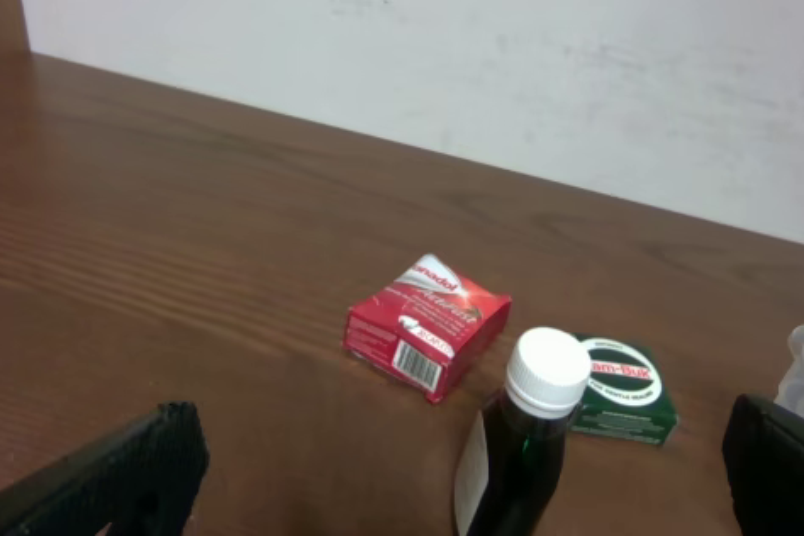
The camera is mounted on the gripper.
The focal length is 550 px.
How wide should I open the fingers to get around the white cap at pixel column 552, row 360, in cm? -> about 2.8 cm
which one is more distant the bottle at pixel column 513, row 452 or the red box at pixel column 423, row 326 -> the red box
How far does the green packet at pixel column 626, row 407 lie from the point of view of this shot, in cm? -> about 31.5 cm
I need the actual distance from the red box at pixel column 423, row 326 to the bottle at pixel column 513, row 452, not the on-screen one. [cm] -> about 11.6 cm
